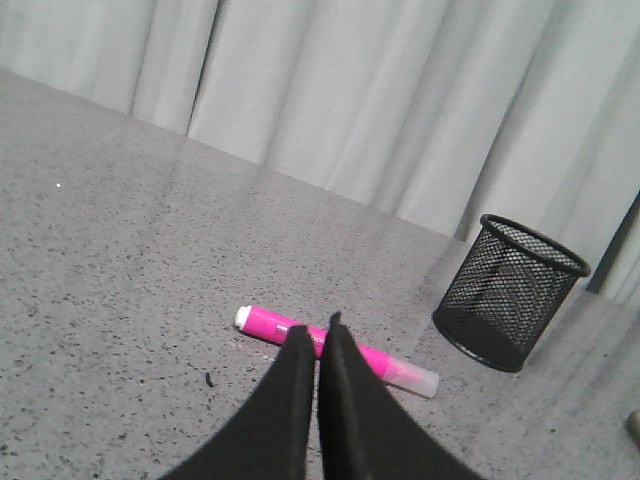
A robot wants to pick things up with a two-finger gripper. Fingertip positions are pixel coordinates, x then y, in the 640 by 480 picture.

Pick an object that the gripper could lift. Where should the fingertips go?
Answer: [[209, 310], [304, 346]]

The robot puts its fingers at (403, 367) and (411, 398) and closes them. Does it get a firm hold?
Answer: Yes

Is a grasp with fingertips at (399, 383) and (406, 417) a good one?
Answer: No

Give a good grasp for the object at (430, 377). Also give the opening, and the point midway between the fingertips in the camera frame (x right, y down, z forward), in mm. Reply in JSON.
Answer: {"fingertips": [[358, 367], [445, 392]], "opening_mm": 62, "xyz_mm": [52, 101, 311]}

